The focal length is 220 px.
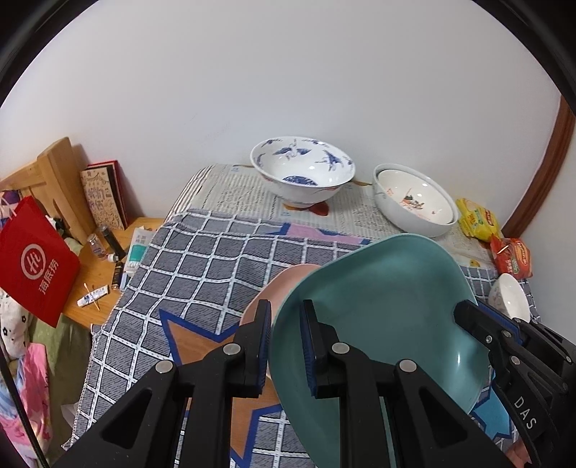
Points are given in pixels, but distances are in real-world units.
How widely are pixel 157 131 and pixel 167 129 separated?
0.102 feet

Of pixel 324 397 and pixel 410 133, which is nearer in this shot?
pixel 324 397

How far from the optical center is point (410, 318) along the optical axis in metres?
0.133

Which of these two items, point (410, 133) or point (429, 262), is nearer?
point (429, 262)

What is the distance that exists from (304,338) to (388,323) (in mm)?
73

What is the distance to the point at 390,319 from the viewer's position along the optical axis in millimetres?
133

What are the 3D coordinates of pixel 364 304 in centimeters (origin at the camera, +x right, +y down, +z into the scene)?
(5.2, 3.5, 13.5)

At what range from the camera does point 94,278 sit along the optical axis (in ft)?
1.413

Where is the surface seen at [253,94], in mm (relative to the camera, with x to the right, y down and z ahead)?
(-62, -311, 359)

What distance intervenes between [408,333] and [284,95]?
438mm

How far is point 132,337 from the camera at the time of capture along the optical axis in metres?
0.197

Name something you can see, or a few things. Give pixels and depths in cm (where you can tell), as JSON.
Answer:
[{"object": "grey checked cloth", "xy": [202, 259], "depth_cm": 29.5}, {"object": "red paper shopping bag", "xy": [34, 265]}, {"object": "cluttered wooden side table", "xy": [97, 274], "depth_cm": 44.1}]

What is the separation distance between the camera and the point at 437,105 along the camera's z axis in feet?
1.028

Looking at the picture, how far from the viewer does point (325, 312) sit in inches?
5.07

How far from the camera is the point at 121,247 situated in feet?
1.572

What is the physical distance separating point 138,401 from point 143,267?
0.276 metres

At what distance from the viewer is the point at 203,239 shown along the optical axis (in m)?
0.320

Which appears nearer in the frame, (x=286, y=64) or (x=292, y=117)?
(x=286, y=64)
